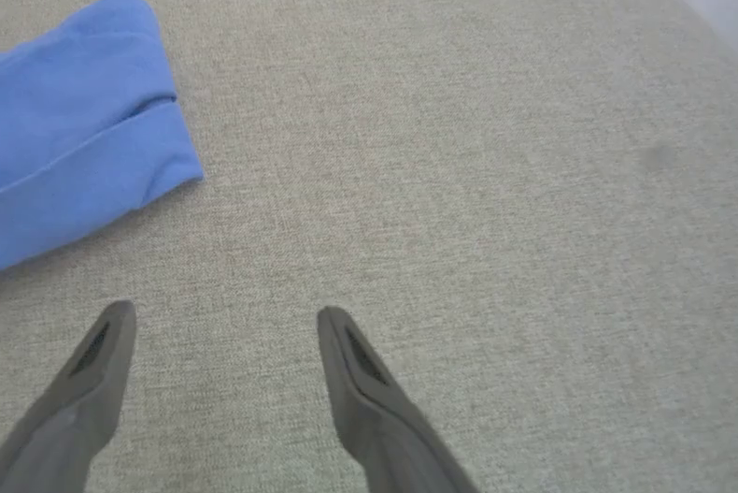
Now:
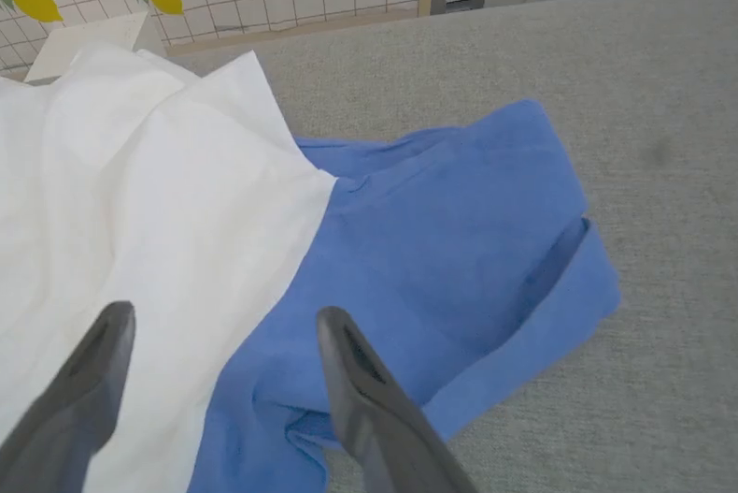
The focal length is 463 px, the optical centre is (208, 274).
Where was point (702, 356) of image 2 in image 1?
[292, 216]
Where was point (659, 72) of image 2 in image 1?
out of view
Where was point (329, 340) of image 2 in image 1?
moved
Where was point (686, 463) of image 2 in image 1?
[278, 314]
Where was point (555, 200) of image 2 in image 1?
[142, 83]
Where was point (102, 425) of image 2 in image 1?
on the gripper
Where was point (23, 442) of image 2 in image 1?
on the gripper
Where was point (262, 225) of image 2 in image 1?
out of view
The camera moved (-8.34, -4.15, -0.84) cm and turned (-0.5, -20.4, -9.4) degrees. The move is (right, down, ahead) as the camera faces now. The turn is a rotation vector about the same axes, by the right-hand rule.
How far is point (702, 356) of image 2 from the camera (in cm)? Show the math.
Same point in image 1: (292, 216)
Lens distortion: too large to triangulate
Depth ~ 15.5 cm
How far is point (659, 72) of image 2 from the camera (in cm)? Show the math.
Same point in image 1: out of view, so can't triangulate
Depth ~ 22.0 cm
